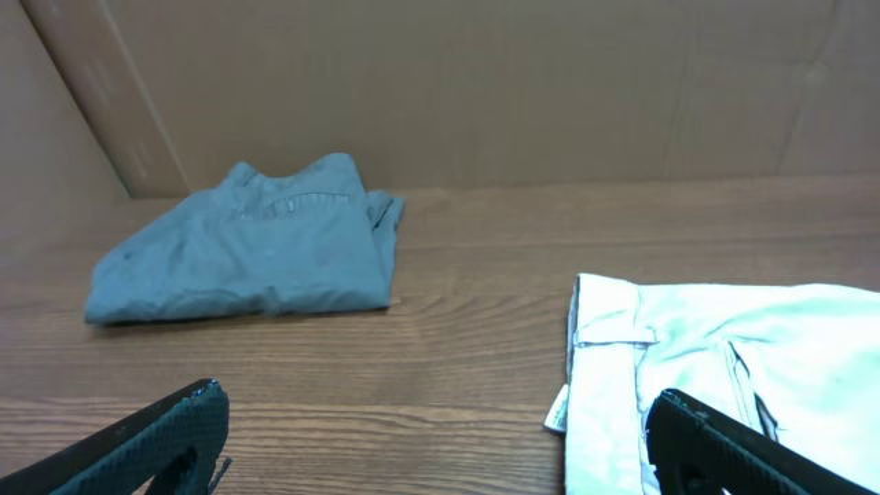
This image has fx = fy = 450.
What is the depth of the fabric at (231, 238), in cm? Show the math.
Actual size ≈ 27.7 cm
Edge pixels: (121, 244), (395, 230)
Apparent size = √((395 - 121)² + (244 - 230)²) = 274 px
Depth = focal length · actual size / apparent size = 450 · 27.7 / 274 = 45.5 cm
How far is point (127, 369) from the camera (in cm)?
35.2
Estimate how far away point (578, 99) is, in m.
0.536
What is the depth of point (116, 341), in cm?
38.3
